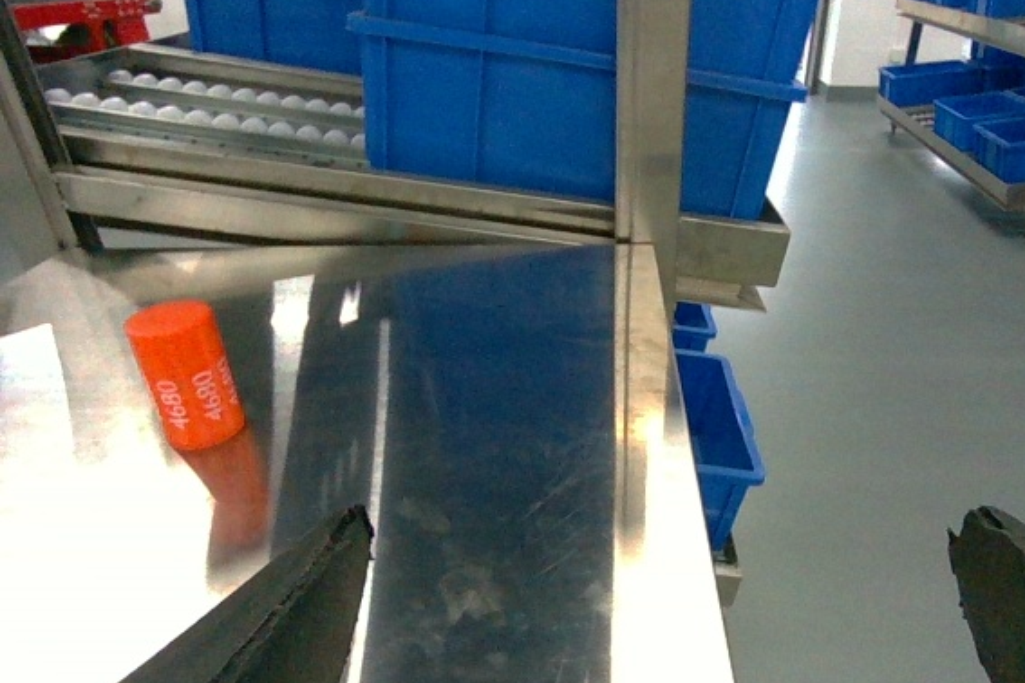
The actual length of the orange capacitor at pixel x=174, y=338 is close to four inches.
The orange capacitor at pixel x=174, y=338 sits sixteen inches from the camera.
